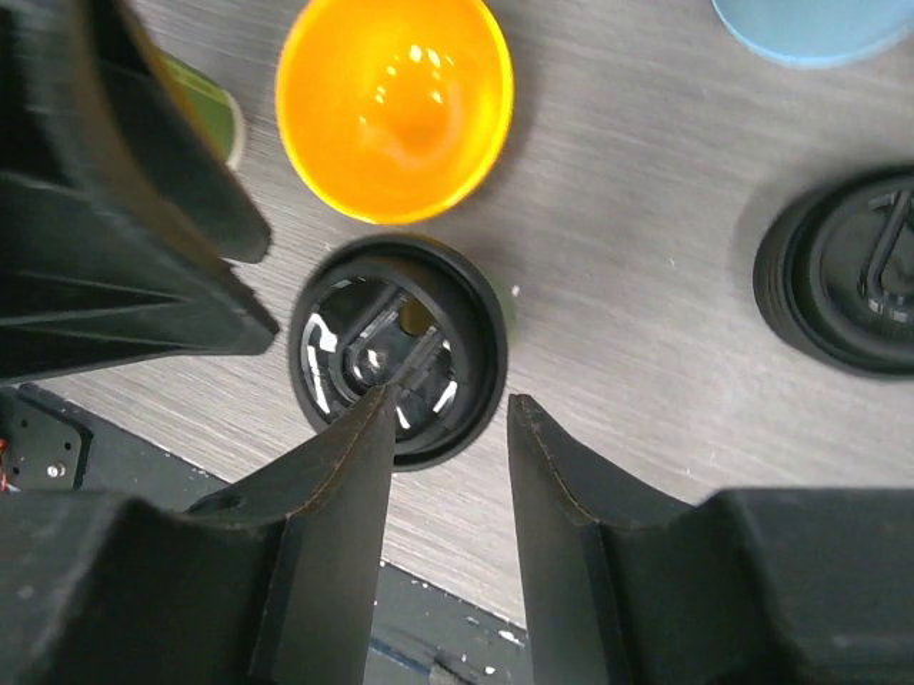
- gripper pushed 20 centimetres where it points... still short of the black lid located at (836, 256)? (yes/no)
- no
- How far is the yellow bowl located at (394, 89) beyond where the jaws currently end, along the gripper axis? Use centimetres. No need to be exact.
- Still 20 centimetres.
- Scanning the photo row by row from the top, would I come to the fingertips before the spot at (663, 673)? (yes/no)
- Yes.
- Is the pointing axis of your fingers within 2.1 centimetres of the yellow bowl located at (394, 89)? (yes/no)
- no
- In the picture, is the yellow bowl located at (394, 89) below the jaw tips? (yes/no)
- No.
